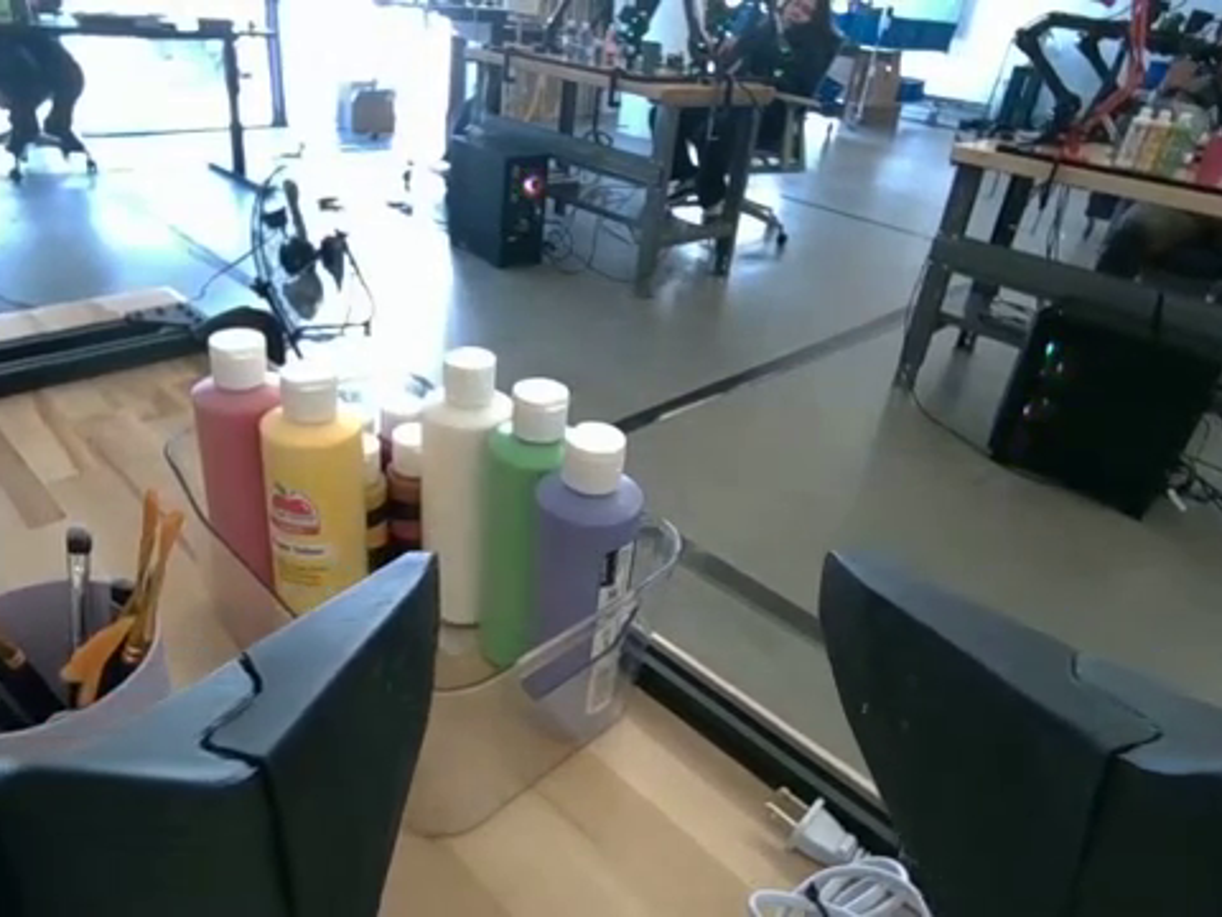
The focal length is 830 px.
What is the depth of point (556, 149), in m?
3.473
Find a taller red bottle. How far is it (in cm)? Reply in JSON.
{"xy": [232, 396], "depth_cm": 42.0}
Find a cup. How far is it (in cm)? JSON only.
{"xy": [29, 612], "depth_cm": 30.6}
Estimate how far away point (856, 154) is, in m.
5.339
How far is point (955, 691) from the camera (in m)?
0.077
